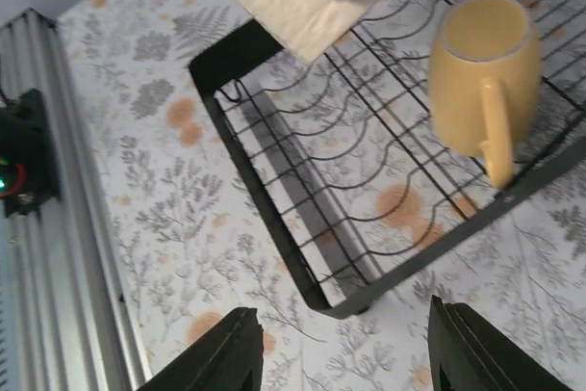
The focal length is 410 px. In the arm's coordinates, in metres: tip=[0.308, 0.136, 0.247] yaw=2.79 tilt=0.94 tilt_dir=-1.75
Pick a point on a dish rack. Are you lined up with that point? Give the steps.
Dish rack: at (330, 141)
Spot straight below the gripper: (435, 375)
Offset right in the picture: about -0.082 m
Offset up in the picture: about 0.211 m
Picture right, in the arm's axes = (cos(yaw), sin(yaw)) = (cos(2.79), sin(2.79)) = (-0.939, 0.344)
Picture up, in the arm's axes = (-sin(yaw), cos(yaw)) = (-0.344, -0.939)
Move = offset right * picture right + offset up * picture up = -0.082 * (-0.939, 0.344) + 0.211 * (-0.344, -0.939) = (0.004, -0.226) m
New position = tip + move = (0.308, 0.136) + (0.004, -0.226) = (0.312, -0.090) m
Length of the move = sqrt(0.004^2 + (-0.226)^2) = 0.226 m
Lined up (within 0.02 m)? 0.226 >= 0.02, so no
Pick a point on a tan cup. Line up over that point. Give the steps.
Tan cup: at (486, 49)
Spot straight below the gripper: (435, 375)
Offset right in the picture: about 0.057 m
Offset up in the picture: about 0.170 m
Picture right, in the arm's axes = (cos(yaw), sin(yaw)) = (cos(2.79), sin(2.79)) = (-0.939, 0.344)
Picture up, in the arm's axes = (-sin(yaw), cos(yaw)) = (-0.344, -0.939)
Move = offset right * picture right + offset up * picture up = 0.057 * (-0.939, 0.344) + 0.170 * (-0.344, -0.939) = (-0.112, -0.140) m
New position = tip + move = (0.308, 0.136) + (-0.112, -0.140) = (0.196, -0.004) m
Length of the move = sqrt((-0.112)^2 + (-0.140)^2) = 0.179 m
Lined up to begin with (within 0.02 m)? 0.179 >= 0.02, so no
